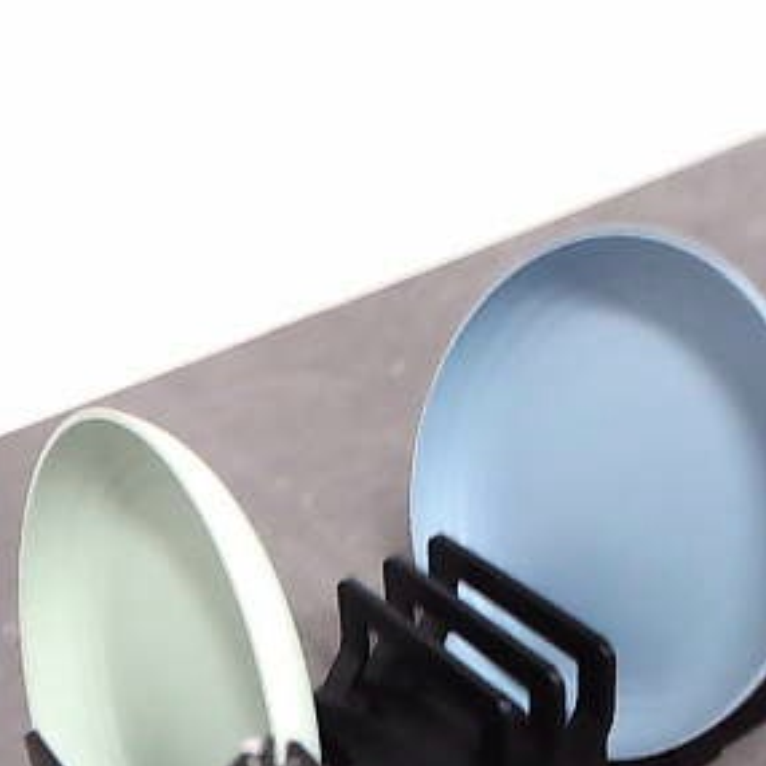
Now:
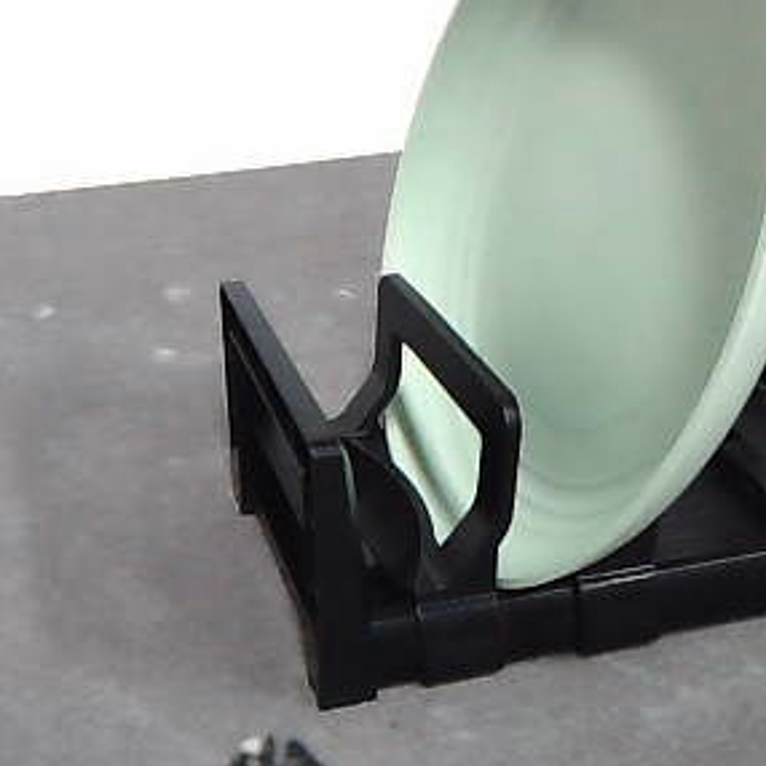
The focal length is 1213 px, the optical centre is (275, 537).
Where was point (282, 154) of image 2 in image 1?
out of view
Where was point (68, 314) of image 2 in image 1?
out of view
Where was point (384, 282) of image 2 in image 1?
[31, 736]
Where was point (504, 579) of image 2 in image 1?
out of view
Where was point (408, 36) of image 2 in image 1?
[14, 325]
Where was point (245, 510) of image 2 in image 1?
out of view
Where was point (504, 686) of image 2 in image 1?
out of view
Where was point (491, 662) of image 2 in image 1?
out of view
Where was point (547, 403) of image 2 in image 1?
out of view
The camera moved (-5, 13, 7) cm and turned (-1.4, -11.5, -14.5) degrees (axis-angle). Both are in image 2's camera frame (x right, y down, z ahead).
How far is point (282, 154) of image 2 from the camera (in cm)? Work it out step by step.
In image 1: out of view, so can't triangulate
Estimated depth ≈ 77.3 cm
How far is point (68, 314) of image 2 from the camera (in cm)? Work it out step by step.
In image 1: out of view, so can't triangulate
Estimated depth ≈ 57.3 cm
